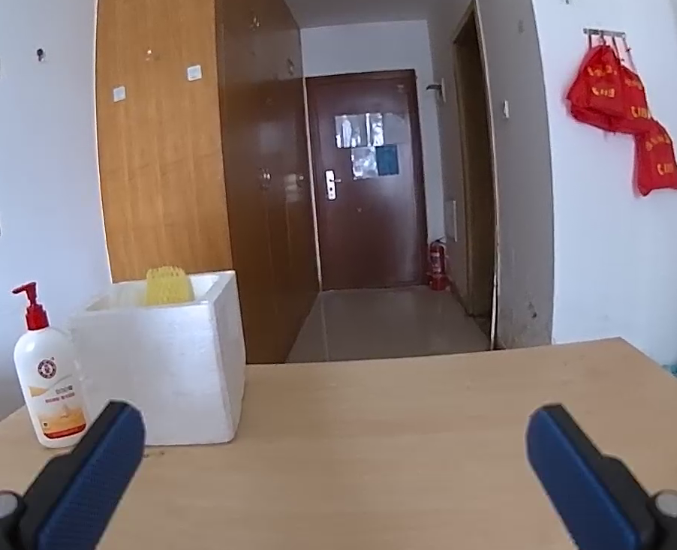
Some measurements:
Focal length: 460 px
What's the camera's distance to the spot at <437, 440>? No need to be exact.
44 cm

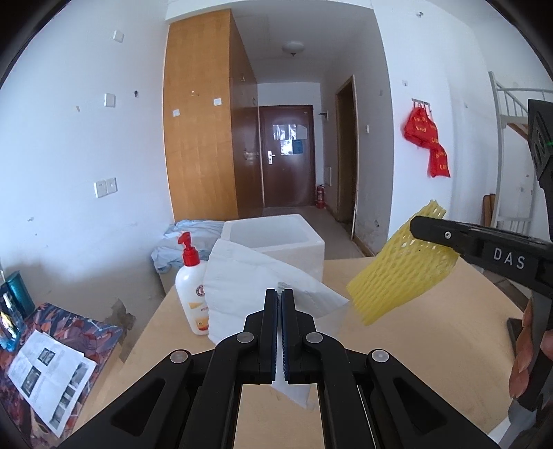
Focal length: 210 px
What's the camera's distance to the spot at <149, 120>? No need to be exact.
116 cm

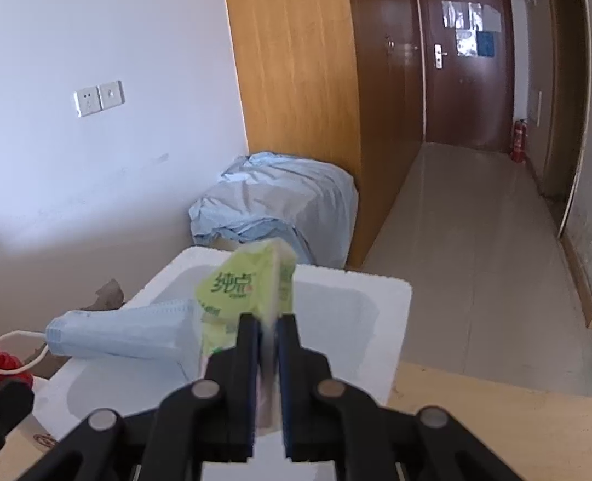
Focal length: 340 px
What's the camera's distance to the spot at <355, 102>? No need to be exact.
128 cm

